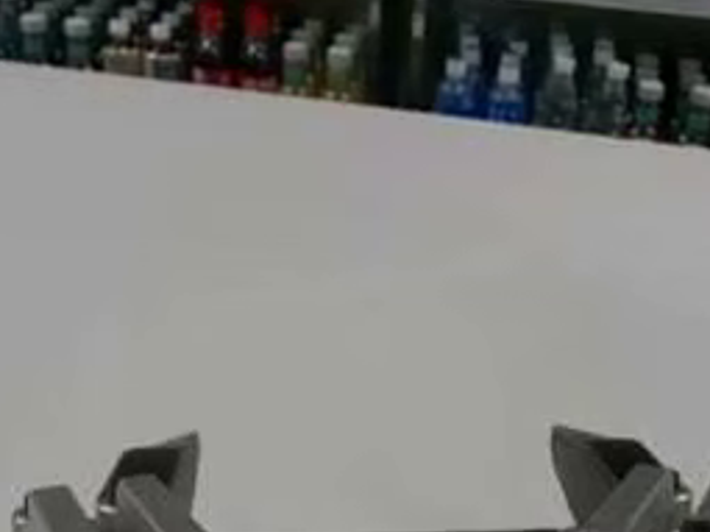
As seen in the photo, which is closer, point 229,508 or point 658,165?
point 229,508

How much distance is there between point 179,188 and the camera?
1.753ft

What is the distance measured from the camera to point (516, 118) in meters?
1.439

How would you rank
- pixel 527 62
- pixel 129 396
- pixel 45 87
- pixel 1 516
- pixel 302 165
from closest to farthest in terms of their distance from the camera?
pixel 1 516 < pixel 129 396 < pixel 302 165 < pixel 45 87 < pixel 527 62

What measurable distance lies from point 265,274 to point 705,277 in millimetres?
228

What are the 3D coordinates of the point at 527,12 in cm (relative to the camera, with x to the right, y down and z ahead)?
(29.8, -43.1, 158.9)

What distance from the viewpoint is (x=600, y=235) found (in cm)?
50.9

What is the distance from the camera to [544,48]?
154.6cm

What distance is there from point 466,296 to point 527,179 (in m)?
0.142

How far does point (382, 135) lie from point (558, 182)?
122 millimetres

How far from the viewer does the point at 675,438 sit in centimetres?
36.6

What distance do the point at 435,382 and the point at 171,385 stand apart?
110mm

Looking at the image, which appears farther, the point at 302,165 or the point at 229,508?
the point at 302,165

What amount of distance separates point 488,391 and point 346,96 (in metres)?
1.143

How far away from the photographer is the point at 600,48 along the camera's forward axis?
147.9cm

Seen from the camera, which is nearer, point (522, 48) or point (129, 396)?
point (129, 396)

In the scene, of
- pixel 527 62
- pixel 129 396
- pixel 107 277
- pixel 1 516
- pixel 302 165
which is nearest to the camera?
pixel 1 516

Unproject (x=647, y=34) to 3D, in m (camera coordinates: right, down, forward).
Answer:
(0.500, -0.392, 1.570)

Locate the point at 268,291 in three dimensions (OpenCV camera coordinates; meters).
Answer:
(-0.041, 0.013, 0.449)

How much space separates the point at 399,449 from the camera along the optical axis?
0.355 metres

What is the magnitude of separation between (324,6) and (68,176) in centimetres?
115.1

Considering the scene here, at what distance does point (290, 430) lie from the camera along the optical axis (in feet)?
1.187

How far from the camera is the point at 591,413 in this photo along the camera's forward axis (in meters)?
0.378
